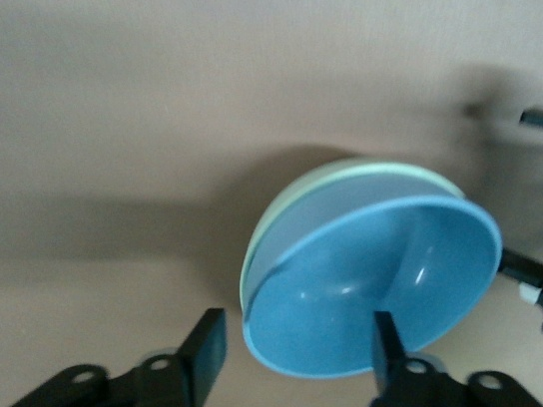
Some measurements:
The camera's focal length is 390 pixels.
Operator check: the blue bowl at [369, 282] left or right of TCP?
The lateral correction needed for the blue bowl at [369, 282] is to the right.
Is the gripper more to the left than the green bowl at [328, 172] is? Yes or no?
yes
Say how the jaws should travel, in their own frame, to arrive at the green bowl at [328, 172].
Using the gripper's own axes, the move from the fingertips to the green bowl at [328, 172] is 1.3 centimetres right, 7.1 centimetres up and 3.1 centimetres forward.
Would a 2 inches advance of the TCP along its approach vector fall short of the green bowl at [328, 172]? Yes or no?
no
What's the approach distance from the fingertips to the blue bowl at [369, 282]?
Depth-wise, along the approach, the blue bowl at [369, 282] lies in front of the fingers by 8.7 centimetres.
